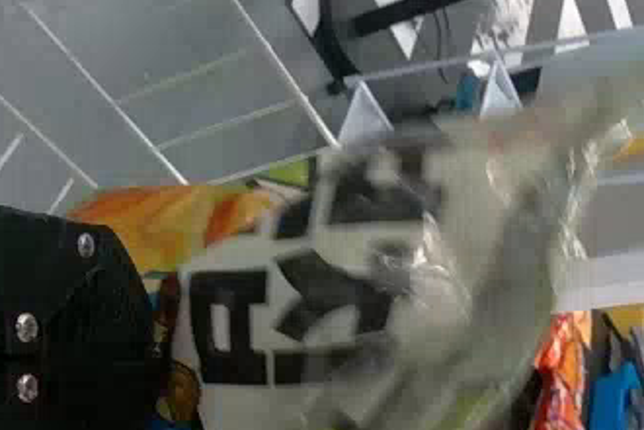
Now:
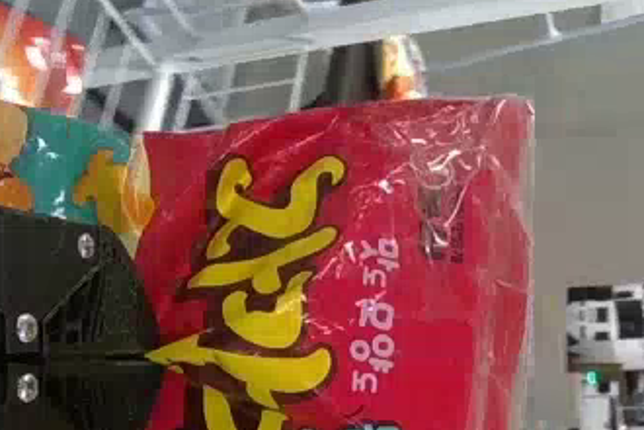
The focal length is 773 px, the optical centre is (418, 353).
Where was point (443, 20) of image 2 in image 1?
[629, 295]
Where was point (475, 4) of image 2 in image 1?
out of view
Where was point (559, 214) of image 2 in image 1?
out of view
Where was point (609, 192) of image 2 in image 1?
out of view
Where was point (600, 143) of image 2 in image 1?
out of view
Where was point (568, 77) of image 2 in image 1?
out of view
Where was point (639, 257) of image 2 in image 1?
out of view
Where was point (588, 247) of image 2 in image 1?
out of view
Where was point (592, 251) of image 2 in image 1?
out of view
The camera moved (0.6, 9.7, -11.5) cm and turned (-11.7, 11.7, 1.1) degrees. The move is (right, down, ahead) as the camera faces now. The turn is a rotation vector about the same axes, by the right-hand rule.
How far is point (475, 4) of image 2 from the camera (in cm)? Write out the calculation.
Match in image 1: out of view, so can't triangulate
Estimated depth ~ 41.3 cm
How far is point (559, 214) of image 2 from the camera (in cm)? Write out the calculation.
Match in image 1: out of view, so can't triangulate
Estimated depth ~ 212.6 cm
